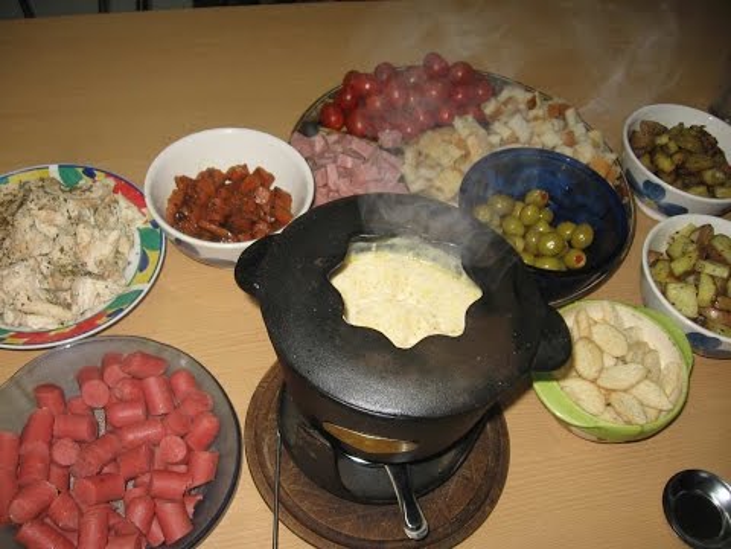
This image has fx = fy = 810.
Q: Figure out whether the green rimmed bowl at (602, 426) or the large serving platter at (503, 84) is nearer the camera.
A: The green rimmed bowl.
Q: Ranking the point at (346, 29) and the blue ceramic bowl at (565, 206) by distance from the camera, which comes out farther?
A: The point at (346, 29).
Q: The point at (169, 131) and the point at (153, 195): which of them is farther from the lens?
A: The point at (169, 131).
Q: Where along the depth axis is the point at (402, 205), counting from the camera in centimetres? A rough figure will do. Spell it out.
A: Fifty-eight centimetres.
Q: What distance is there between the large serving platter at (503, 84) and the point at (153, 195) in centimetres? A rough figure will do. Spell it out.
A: Forty-three centimetres.
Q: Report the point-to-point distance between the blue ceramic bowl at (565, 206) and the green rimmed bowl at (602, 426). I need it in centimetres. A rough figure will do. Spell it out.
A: Twenty-five centimetres.
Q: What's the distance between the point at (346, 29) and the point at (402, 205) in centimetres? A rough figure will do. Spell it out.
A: Fifty-eight centimetres.
